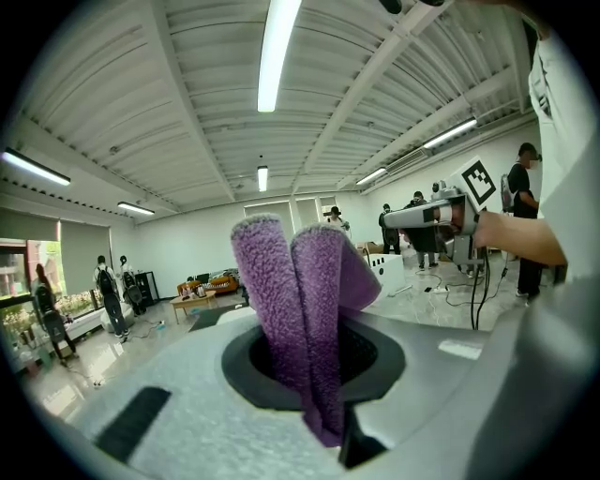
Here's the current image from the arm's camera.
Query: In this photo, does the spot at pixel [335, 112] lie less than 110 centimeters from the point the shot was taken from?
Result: Nope.
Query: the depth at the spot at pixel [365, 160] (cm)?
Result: Approximately 336.1 centimeters.
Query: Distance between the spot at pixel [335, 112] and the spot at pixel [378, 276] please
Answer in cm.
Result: Approximately 252.5 centimeters.
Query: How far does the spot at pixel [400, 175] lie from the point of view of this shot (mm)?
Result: Approximately 3637 millimeters.
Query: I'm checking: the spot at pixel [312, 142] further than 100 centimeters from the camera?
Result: Yep.
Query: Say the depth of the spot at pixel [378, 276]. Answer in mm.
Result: Approximately 1997 millimeters.
